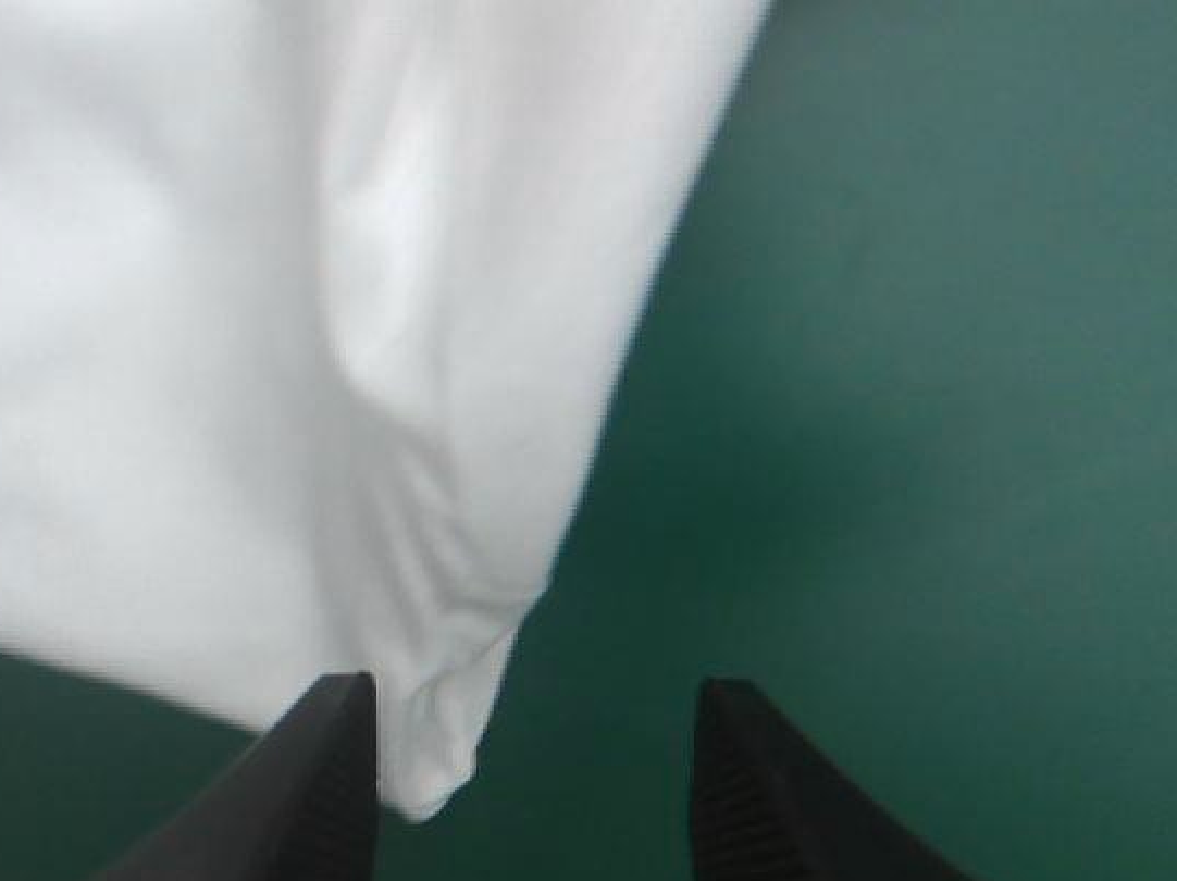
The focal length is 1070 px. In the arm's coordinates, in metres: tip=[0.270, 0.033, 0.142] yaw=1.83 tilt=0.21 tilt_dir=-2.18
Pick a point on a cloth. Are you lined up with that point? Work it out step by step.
Cloth: pixel (236, 303)
Going straight down, the gripper lands at: (581, 578)
Gap right in the image ≈ -0.060 m
Gap up in the image ≈ 0.046 m
Image right, in the arm's axes = (cos(yaw), sin(yaw)) = (cos(1.83), sin(1.83)) = (-0.256, 0.967)
Image up, in the arm's axes = (-sin(yaw), cos(yaw)) = (-0.967, -0.256)
Move = gap right · image right + gap up · image up = -0.060 · (-0.256, 0.967) + 0.046 · (-0.967, -0.256) = (-0.029, -0.070) m
Goal = tip + move = (0.270, 0.033) + (-0.029, -0.070) = (0.241, -0.037) m
Length of the move = √((-0.029)² + (-0.070)²) = 0.076 m
Lined up (within 0.02 m)? 0.076 ≥ 0.02, so no
